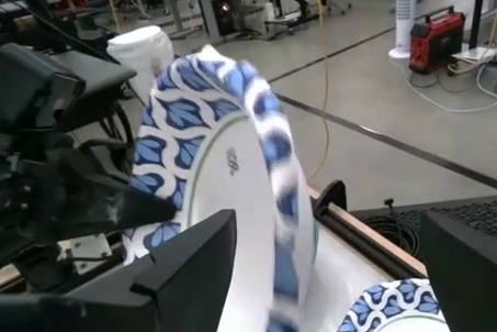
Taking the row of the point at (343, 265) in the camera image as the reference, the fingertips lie above it.
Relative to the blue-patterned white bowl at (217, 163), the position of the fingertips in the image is lower.
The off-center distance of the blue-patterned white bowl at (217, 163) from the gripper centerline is 6 centimetres to the left.
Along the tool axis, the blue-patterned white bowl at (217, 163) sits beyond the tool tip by 12 centimetres.
